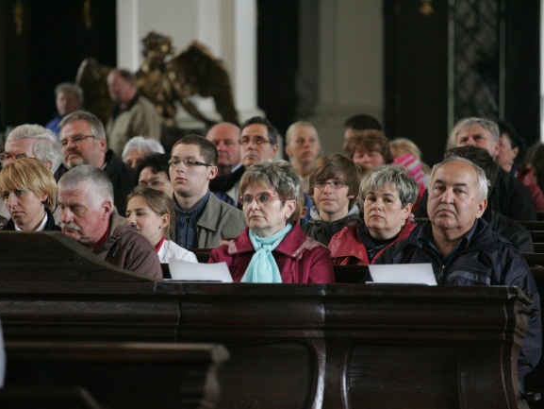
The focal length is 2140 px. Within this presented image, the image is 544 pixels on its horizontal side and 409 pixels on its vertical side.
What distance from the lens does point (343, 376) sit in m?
6.98

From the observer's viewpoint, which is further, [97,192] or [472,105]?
[472,105]

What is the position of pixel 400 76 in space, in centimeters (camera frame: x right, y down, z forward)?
(133, -133, 2212)

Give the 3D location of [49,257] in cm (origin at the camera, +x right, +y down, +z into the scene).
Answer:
(-72, 17, 692)

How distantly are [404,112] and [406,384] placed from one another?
15005mm

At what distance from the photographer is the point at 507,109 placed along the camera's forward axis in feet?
74.5

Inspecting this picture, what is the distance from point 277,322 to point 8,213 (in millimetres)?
3732

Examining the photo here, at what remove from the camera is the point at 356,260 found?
9208 millimetres

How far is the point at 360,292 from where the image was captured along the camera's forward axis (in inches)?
269

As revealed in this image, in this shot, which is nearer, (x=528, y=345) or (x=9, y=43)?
(x=528, y=345)

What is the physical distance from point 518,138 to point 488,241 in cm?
584

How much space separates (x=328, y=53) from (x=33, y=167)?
45.4ft

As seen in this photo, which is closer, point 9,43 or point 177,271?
point 177,271

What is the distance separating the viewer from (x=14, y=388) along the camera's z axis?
4.60m

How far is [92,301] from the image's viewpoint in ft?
22.6

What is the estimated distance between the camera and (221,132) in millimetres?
13151

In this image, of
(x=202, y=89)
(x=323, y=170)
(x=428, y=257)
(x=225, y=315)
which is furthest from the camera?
(x=202, y=89)

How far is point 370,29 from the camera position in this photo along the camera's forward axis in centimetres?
2262

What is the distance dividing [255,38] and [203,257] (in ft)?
40.6

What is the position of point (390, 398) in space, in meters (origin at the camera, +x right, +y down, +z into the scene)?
(0.39, 0.63, 6.97)

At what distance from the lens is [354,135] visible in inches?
541

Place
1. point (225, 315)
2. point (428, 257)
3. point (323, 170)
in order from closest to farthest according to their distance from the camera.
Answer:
point (225, 315) < point (428, 257) < point (323, 170)

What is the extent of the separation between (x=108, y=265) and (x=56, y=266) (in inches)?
6.8
